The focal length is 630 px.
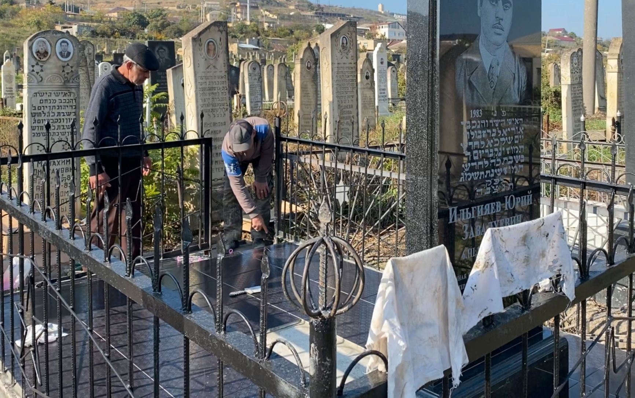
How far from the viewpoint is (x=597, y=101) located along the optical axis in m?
22.7

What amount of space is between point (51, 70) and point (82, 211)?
167 centimetres

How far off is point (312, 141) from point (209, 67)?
3540mm

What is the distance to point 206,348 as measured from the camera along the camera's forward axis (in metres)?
1.64

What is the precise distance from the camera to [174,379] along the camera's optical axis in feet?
9.73

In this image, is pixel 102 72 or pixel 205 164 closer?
pixel 205 164

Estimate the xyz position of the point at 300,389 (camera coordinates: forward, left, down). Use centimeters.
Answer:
(133, 4, 40)

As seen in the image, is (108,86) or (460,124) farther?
(108,86)

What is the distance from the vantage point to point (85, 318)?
12.4ft

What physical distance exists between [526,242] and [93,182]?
11.7 feet

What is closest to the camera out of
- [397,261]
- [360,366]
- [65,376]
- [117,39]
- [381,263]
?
[397,261]

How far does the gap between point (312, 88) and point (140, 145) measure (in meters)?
10.0

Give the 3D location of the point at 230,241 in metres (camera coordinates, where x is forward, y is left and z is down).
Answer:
(5.87, 0.81, 0.39)

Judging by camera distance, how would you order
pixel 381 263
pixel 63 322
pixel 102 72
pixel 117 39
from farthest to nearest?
pixel 117 39, pixel 102 72, pixel 381 263, pixel 63 322

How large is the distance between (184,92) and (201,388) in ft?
20.3

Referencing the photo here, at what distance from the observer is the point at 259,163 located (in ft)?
17.8

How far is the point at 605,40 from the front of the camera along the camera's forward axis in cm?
7431

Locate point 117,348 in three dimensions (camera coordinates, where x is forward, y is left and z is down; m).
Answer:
(3.33, 1.06, 0.79)

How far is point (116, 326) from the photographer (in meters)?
3.64

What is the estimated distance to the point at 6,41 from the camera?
2240 inches

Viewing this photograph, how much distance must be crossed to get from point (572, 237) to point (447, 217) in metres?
4.66

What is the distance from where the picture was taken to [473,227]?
9.45 feet

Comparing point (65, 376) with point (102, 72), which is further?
point (102, 72)
